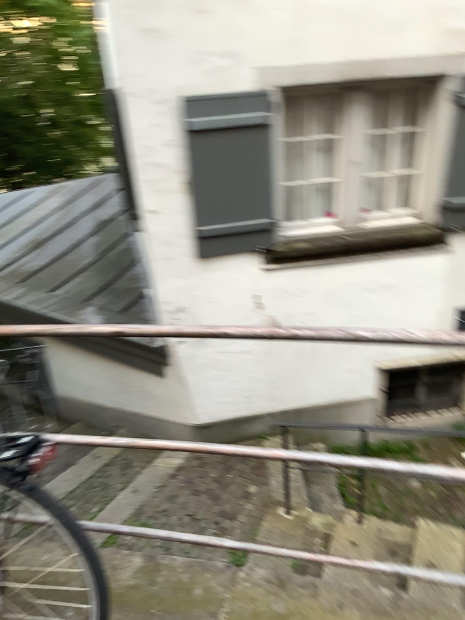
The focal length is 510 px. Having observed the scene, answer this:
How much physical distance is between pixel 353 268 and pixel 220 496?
225 centimetres

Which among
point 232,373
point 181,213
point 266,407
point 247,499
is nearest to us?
point 181,213

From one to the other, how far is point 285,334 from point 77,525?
0.76 m

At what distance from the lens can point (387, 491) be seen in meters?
4.66

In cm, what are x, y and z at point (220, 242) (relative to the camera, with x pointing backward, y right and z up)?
(-410, -10, 53)

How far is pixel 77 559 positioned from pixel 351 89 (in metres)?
3.73

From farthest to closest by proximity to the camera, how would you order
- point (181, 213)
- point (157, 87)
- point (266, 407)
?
1. point (266, 407)
2. point (181, 213)
3. point (157, 87)

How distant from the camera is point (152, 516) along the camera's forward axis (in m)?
4.11

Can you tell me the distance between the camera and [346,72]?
369 centimetres

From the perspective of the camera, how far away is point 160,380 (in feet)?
15.9

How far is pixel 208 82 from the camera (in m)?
3.64

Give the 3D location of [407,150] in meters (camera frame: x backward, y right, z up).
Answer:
(-4.28, 1.45, 1.32)

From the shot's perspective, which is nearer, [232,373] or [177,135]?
[177,135]

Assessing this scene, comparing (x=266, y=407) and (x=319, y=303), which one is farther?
(x=266, y=407)

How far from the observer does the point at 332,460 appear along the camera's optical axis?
1.19 m

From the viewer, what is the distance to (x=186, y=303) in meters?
4.31

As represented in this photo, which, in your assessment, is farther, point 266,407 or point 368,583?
point 266,407

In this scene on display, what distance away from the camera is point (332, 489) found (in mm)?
4465

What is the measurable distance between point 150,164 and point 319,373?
2.41 metres

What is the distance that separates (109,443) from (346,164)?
3.49 meters

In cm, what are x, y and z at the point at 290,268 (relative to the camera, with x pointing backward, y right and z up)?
(-431, 48, 33)

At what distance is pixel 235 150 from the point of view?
382 cm

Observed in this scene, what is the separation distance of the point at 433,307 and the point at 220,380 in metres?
2.01
